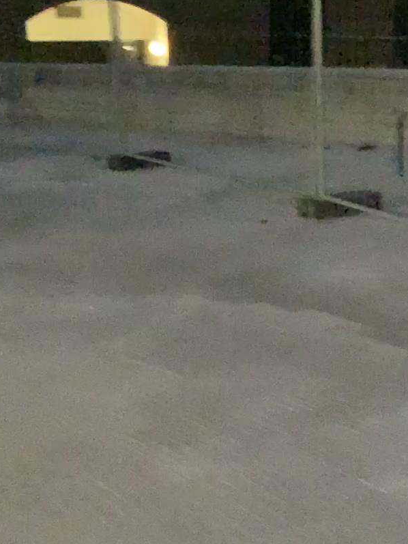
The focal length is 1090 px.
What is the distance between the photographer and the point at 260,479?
3632 mm

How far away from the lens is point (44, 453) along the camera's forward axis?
12.8 feet

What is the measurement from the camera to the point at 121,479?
3.66m

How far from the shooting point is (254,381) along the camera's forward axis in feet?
15.3

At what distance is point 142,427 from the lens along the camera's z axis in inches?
163
